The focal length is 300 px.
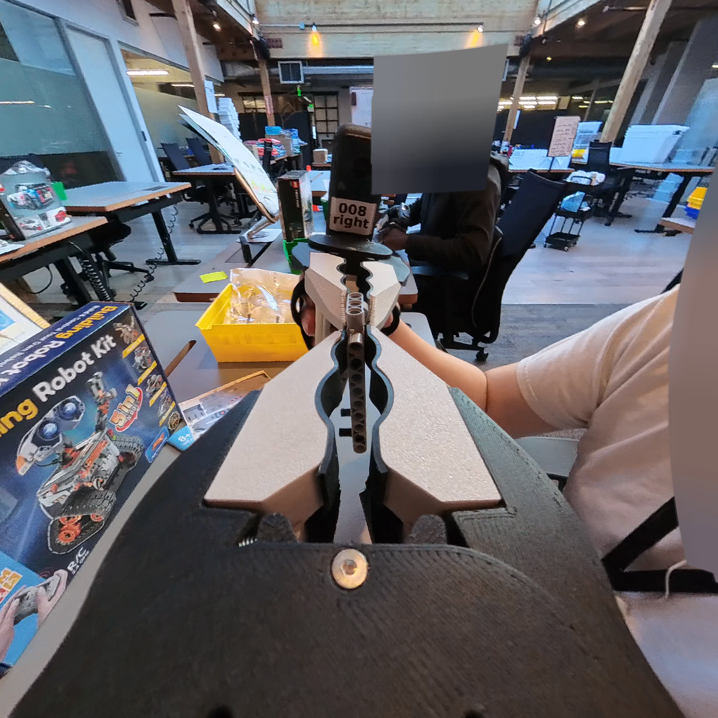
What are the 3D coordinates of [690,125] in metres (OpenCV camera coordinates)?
(5.299, -3.727, 4.815)

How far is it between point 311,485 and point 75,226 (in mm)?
2429

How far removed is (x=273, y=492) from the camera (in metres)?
0.066

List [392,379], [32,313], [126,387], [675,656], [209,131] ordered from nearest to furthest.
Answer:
[392,379], [675,656], [126,387], [32,313], [209,131]

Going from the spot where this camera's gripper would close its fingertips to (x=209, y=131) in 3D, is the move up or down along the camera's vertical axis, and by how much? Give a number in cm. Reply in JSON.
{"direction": "up", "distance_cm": 85.2}

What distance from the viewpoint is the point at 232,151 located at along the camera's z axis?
1.202m

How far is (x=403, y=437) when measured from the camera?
7.9cm

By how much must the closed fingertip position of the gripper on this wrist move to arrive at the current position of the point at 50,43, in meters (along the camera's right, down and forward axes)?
(-4.042, -4.121, 3.792)

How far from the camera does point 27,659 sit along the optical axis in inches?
11.38

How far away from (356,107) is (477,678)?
13.648 ft

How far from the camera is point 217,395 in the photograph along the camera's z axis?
57.9 cm

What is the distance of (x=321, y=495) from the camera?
0.239ft

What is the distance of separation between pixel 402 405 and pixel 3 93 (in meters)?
6.105

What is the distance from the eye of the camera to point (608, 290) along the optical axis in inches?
104.02

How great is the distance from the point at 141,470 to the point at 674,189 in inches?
296.80

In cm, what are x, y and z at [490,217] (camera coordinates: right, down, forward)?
(45.0, -48.5, 103.1)

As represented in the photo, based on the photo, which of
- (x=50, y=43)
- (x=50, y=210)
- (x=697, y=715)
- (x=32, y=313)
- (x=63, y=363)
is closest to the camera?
(x=697, y=715)

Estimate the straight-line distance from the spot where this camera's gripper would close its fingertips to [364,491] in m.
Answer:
0.326

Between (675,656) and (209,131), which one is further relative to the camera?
(209,131)

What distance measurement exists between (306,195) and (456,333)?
85.9 centimetres

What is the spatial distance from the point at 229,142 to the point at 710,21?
8013 mm

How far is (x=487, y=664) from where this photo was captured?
0.133ft

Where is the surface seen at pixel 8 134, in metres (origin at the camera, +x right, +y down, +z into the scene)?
(-4.074, -2.614, 3.501)

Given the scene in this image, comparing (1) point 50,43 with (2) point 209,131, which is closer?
(2) point 209,131

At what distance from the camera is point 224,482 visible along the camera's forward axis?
0.068m

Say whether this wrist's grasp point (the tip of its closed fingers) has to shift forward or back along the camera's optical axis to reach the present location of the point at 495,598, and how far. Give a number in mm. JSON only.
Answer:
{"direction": "back", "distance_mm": 106}

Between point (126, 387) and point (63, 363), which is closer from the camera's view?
point (63, 363)
